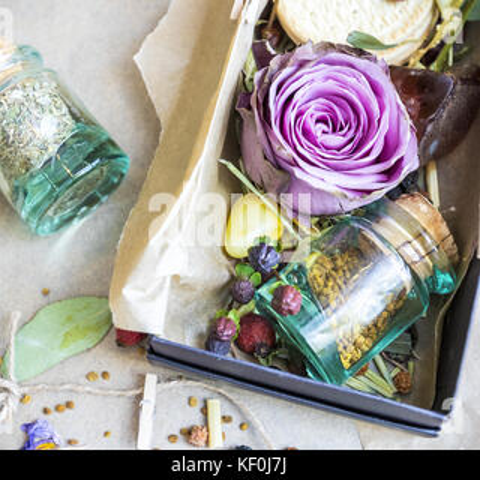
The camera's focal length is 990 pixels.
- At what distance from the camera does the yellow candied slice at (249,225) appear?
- I'd say 38.7 cm.
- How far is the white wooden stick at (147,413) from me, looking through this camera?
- It's 39.5 cm away.
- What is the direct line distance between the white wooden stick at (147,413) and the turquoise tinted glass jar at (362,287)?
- Close to 9.9 cm.
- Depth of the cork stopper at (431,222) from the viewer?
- It's about 38.1 cm away.
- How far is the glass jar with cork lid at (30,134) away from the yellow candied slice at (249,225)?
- About 9.3 cm apart.
